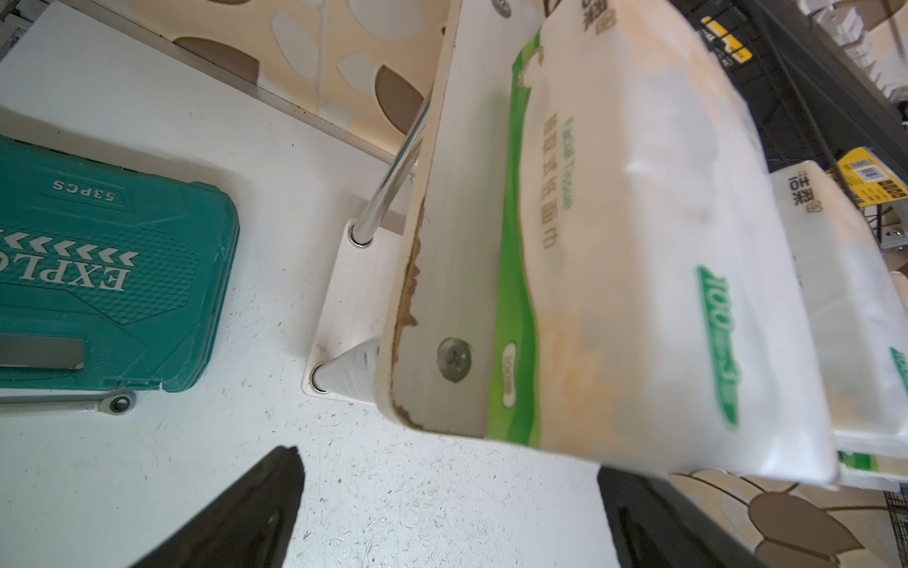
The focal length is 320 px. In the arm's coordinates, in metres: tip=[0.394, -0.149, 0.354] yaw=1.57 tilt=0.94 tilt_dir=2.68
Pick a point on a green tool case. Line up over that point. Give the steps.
Green tool case: at (118, 243)
Going straight down, the gripper lands at: (301, 417)
Error right in the picture ≈ -0.178 m
Error up in the picture ≈ 0.141 m
Picture right, in the arm's axes = (cos(yaw), sin(yaw)) = (cos(1.57), sin(1.57)) = (0.001, 1.000)
Picture up, in the arm's axes = (-sin(yaw), cos(yaw)) = (-1.000, 0.001)
Move = error right × picture right + error up × picture up = -0.178 × (0.001, 1.000) + 0.141 × (-1.000, 0.001) = (-0.141, -0.178) m
Target = tip + move = (0.394, -0.149) + (-0.141, -0.178) = (0.253, -0.327) m
Length of the move = √((-0.141)² + (-0.178)²) = 0.227 m
Lined up before moving (within 0.02 m)? 0.227 ≥ 0.02, so no
